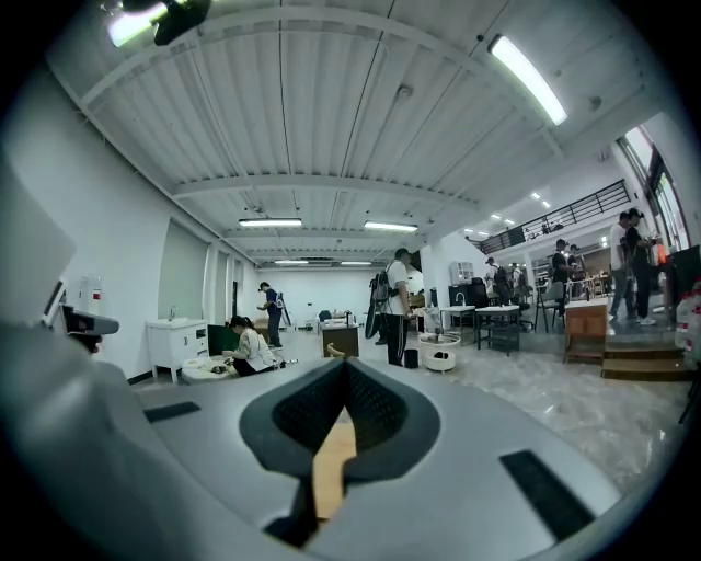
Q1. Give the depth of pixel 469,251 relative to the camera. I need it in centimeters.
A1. 471.1 cm

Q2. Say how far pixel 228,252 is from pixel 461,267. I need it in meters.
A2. 6.897 m

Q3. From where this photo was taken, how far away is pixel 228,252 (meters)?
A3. 3.977 m

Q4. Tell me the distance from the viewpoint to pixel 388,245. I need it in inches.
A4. 190.5 in

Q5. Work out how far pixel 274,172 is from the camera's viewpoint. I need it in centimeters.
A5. 200.5 cm

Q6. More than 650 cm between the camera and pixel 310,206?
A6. No

